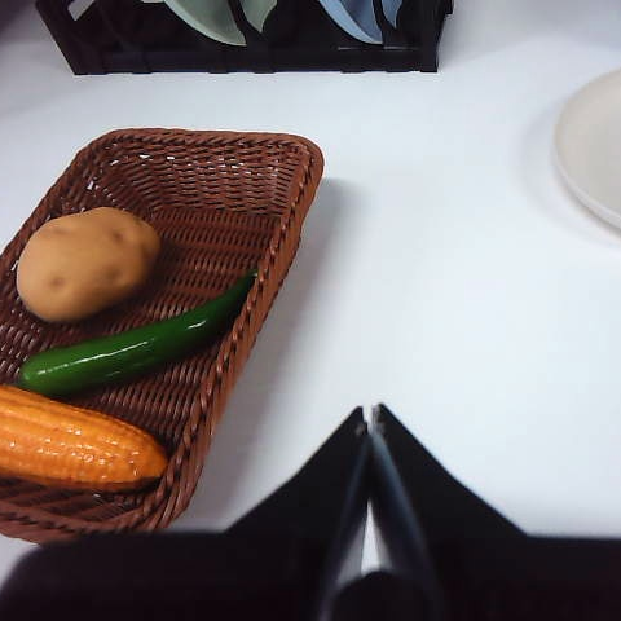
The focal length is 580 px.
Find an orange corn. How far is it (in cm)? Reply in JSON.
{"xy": [8, 432], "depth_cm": 29.7}
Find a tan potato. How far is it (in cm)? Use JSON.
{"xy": [86, 259], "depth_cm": 35.1}
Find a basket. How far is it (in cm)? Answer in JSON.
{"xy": [227, 197], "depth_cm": 44.3}
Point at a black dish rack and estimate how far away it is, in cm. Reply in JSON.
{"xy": [118, 35], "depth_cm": 59.5}
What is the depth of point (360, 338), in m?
0.38
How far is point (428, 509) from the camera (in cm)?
8.6
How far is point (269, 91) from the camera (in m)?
0.56
